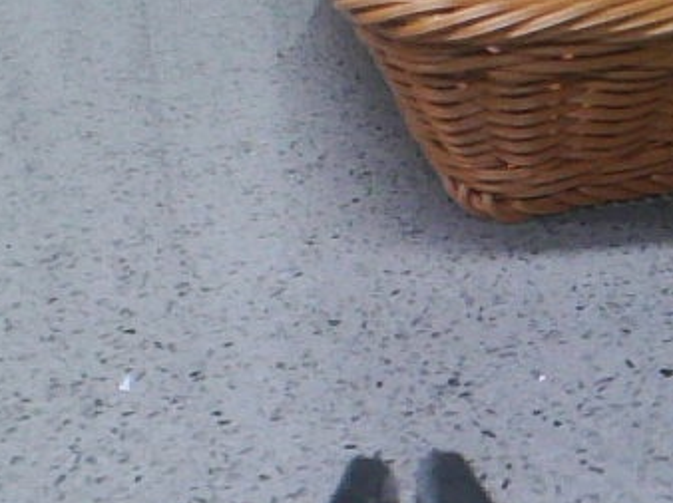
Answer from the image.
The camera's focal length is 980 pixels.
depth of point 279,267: 10 in
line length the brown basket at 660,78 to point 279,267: 4 in
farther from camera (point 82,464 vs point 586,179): point 586,179
